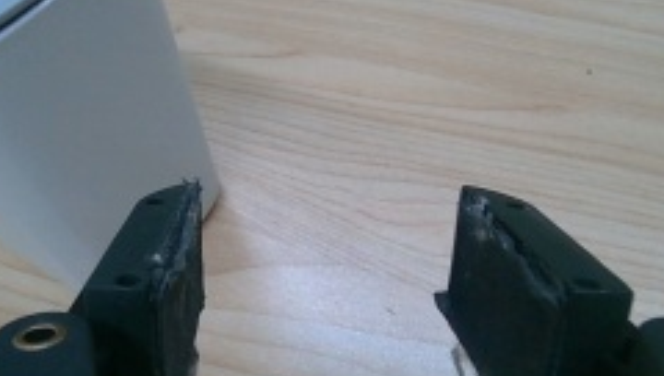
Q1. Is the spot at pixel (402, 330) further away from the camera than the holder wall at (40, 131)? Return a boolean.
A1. True

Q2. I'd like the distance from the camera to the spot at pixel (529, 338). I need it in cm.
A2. Approximately 8.1 cm.

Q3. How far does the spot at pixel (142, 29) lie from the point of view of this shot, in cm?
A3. About 15.5 cm.

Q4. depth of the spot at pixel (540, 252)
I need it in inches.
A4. 3.3 in or so.

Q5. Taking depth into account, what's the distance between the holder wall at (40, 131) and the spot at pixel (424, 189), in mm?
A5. Looks like 135 mm.

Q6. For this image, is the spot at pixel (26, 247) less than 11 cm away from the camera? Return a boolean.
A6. False

